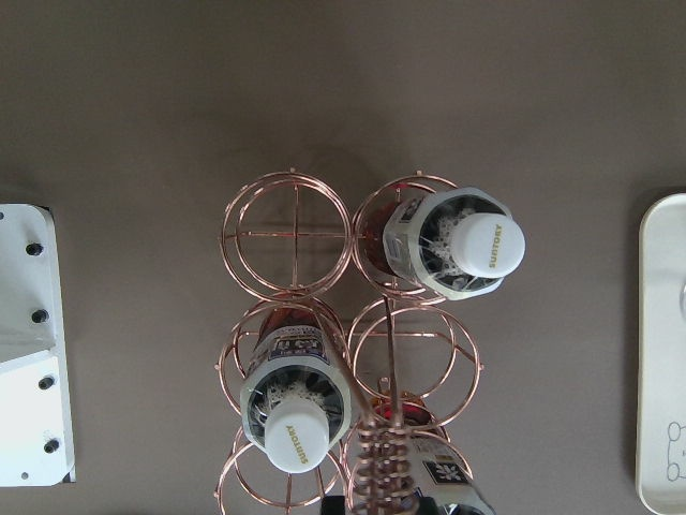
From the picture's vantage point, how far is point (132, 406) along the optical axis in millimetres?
466

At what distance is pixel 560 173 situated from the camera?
44.9cm

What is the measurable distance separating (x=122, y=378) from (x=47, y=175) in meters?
0.194

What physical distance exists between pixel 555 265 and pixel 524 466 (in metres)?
0.196

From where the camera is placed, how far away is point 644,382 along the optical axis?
1.547 ft

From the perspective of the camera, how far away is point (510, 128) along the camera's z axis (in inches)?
17.45

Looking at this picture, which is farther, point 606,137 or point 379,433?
point 606,137

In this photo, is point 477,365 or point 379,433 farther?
point 477,365

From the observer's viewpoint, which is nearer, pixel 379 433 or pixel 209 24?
pixel 379 433

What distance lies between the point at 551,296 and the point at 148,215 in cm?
37.5

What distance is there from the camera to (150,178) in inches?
17.39

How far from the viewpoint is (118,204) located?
44.4 centimetres

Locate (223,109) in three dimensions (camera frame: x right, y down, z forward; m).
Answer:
(-0.105, -0.132, 0.436)

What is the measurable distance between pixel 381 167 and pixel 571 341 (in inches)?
9.50

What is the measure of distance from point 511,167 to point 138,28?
1.139 feet

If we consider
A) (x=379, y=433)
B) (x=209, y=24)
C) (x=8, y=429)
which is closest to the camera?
(x=379, y=433)

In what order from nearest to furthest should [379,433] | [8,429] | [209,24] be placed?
1. [379,433]
2. [209,24]
3. [8,429]

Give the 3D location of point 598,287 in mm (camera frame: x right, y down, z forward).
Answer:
(236, 25, 462)

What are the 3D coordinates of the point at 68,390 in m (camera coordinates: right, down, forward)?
(-0.256, 0.120, 0.462)

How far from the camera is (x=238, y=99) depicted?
1.428 feet

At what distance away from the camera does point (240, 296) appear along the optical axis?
456mm

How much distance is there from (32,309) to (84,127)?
168mm

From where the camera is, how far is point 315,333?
12.84 inches
